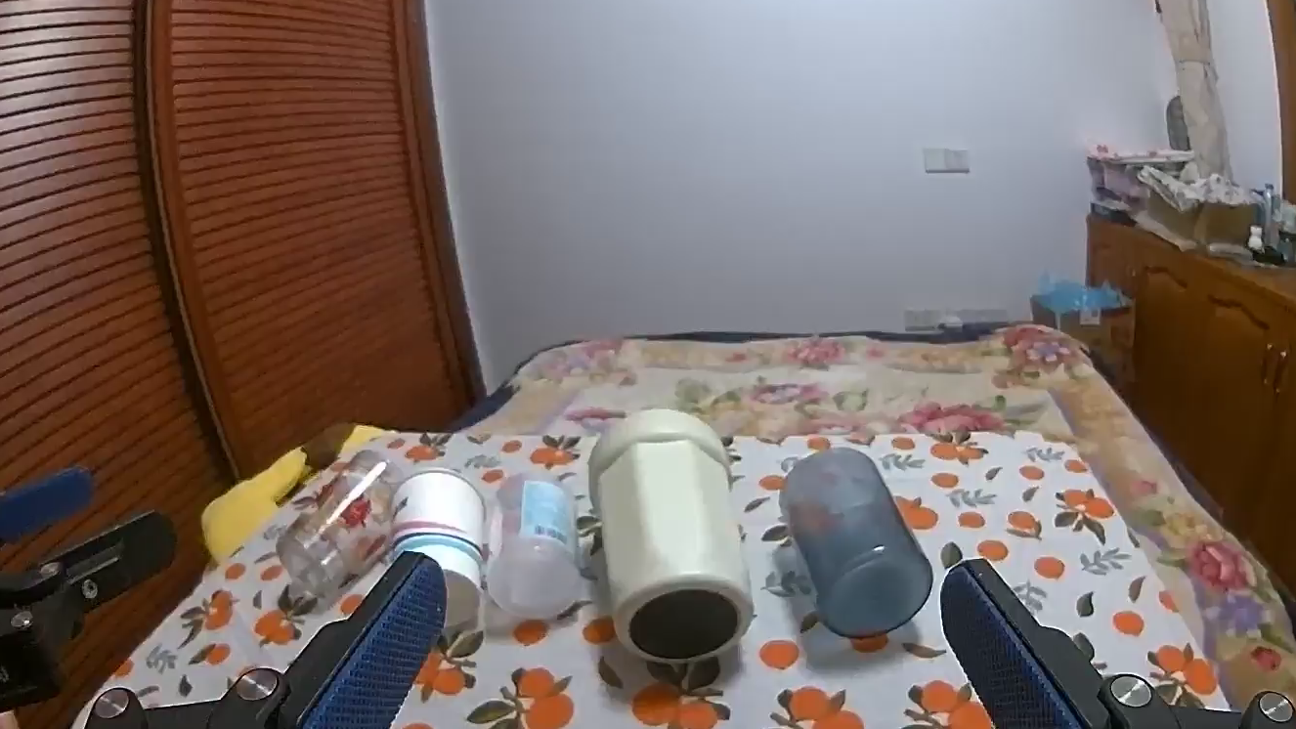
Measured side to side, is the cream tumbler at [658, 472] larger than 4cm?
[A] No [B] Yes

B

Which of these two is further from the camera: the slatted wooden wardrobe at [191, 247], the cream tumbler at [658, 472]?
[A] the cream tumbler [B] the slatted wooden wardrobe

B

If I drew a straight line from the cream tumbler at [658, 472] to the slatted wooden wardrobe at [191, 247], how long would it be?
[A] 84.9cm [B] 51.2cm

A

